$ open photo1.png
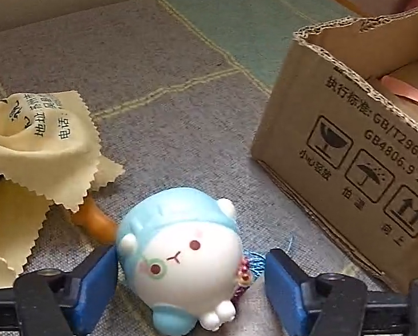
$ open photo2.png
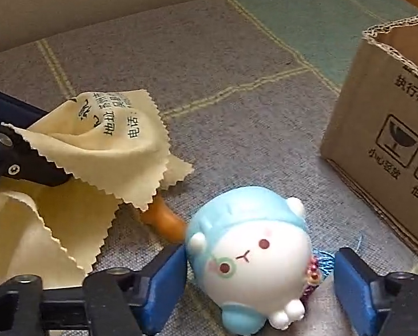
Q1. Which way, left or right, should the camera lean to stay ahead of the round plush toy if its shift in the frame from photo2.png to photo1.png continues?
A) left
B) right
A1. A

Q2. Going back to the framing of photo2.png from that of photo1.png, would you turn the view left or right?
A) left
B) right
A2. A

